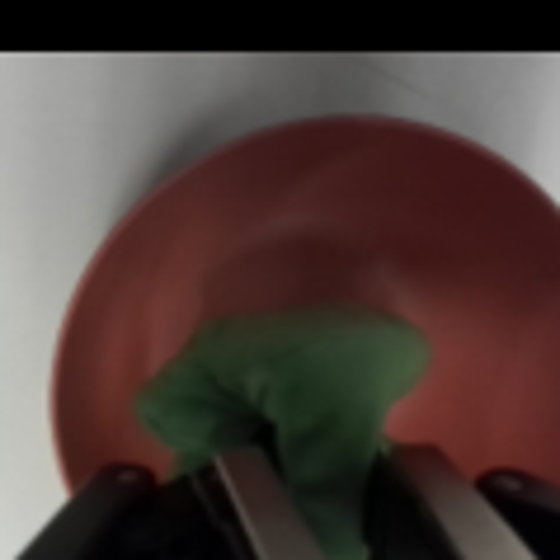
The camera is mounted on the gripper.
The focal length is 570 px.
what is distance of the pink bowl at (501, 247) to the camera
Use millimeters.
204 millimeters
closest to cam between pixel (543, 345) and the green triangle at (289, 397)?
The green triangle at (289, 397)
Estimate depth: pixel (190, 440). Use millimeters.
133 millimeters
